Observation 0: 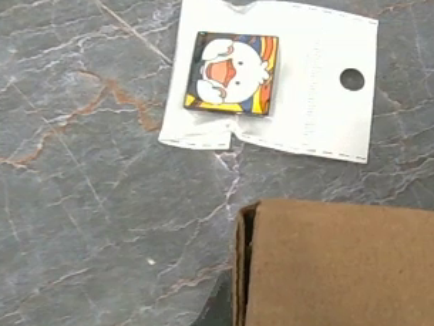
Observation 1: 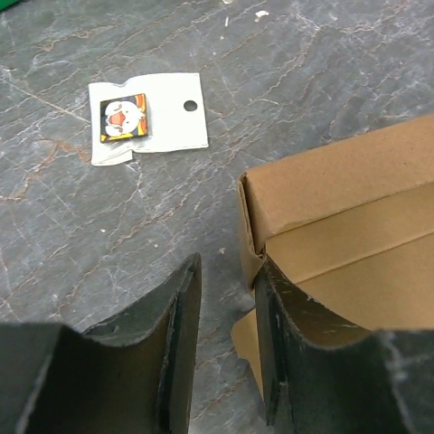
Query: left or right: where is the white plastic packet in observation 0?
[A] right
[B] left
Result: A
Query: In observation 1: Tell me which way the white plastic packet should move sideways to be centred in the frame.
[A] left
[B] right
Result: B
